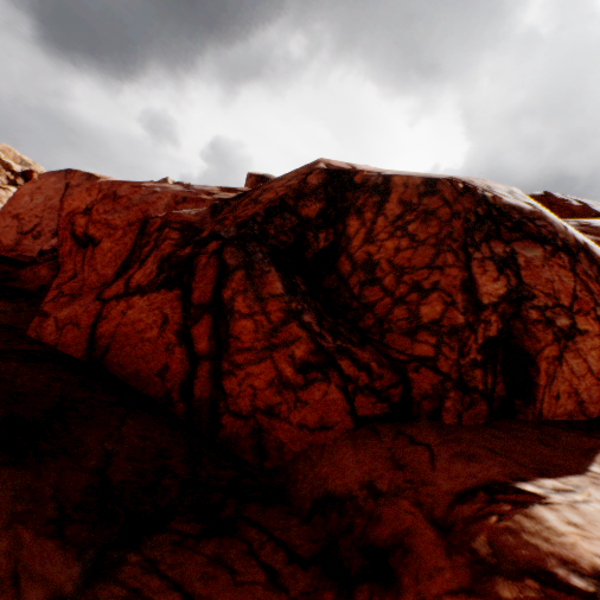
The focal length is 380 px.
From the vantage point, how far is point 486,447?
6.65 meters

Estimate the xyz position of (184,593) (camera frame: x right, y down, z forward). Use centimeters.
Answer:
(-152, 387, 481)

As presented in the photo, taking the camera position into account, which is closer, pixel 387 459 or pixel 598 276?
pixel 387 459

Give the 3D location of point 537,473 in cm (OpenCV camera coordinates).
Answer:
(389, 285, 610)

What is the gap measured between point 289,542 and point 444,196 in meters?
7.79

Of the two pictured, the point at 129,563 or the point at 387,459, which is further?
the point at 387,459

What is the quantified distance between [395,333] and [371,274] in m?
1.58

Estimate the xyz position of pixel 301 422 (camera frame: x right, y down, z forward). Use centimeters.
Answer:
(4, 255, 774)

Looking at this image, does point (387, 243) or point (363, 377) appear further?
point (387, 243)

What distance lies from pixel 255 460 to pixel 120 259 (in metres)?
7.38

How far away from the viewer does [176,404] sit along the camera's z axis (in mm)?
8861

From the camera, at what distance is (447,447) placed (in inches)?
264

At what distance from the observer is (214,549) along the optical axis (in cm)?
543

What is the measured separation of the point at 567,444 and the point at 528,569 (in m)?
3.92

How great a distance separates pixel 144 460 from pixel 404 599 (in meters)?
4.77

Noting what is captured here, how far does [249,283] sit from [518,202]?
6.90 meters

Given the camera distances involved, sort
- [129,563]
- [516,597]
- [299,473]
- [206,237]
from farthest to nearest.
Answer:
[206,237] → [299,473] → [129,563] → [516,597]

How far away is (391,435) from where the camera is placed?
729cm

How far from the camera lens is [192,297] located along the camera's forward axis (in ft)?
30.4

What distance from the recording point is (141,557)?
4.96 meters

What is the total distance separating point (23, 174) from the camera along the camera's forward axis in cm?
5594

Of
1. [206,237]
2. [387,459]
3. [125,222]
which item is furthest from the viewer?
[125,222]

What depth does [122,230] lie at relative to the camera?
1173cm
